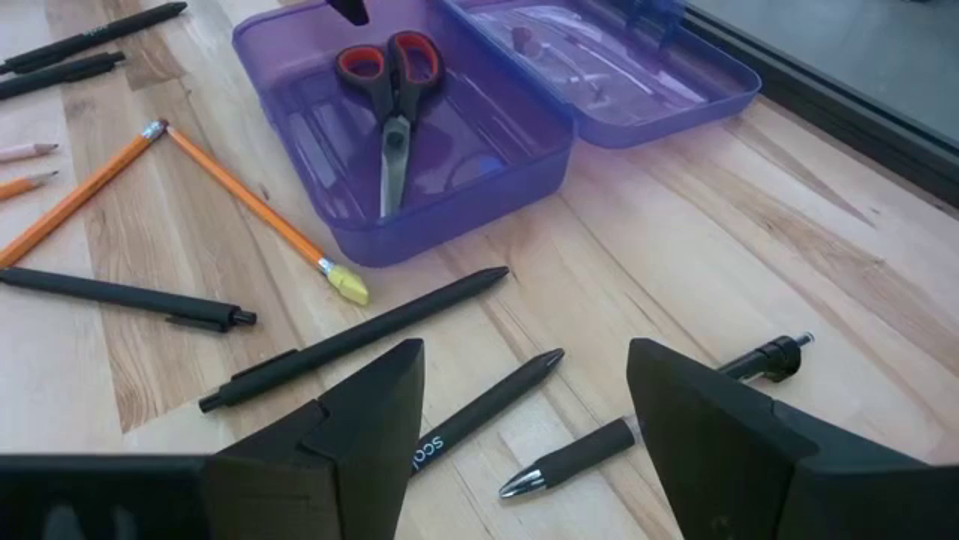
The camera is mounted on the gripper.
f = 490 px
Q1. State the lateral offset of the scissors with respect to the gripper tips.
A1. Left 3.3 in

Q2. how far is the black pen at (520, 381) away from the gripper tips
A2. 3.8 in

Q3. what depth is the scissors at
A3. 13.0 in

